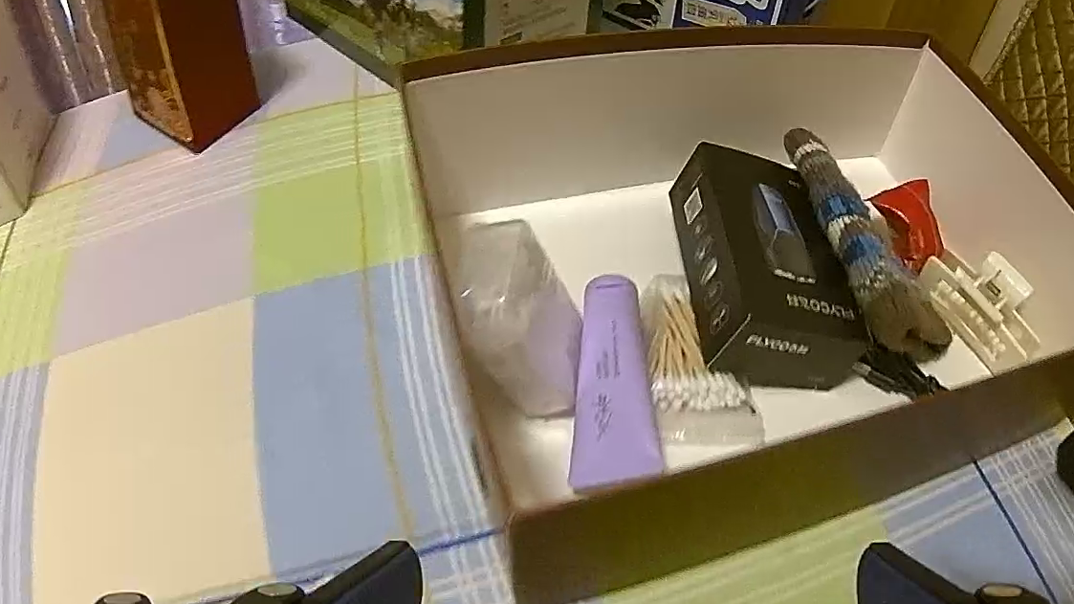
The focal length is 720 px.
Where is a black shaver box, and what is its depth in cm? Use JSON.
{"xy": [760, 278], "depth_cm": 34.2}
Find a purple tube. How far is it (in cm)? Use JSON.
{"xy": [612, 383], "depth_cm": 33.5}
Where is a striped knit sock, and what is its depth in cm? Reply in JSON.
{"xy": [861, 258], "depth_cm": 35.3}
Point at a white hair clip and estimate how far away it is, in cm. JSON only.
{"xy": [985, 302], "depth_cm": 37.9}
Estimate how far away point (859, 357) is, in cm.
36.1
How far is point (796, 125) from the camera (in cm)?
44.6
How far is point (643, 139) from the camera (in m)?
0.415
